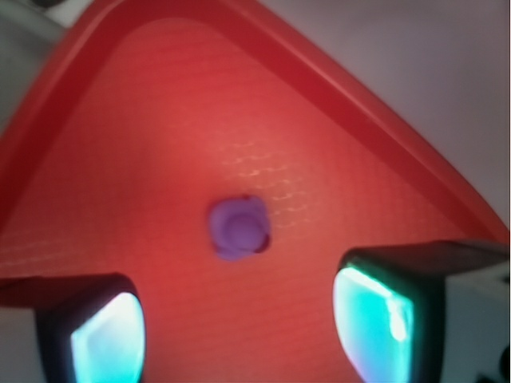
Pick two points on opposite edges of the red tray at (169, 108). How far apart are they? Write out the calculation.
Physical size ≈ 17.7 cm
Opposite edges: (147, 320), (341, 68)
Size in the image = √((341 - 147)² + (320 - 68)²) = 318 px
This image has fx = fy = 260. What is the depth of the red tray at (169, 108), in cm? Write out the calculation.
Distance from the camera = focal length · physical size / size in the image = 260 · 17.7 / 318 = 14.5 cm
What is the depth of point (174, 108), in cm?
14.1
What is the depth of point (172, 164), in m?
0.145
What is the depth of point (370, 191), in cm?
16.0
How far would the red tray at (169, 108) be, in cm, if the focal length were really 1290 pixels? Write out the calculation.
Distance from the camera = focal length · physical size / size in the image = 1290 · 17.7 / 318 = 71.8 cm
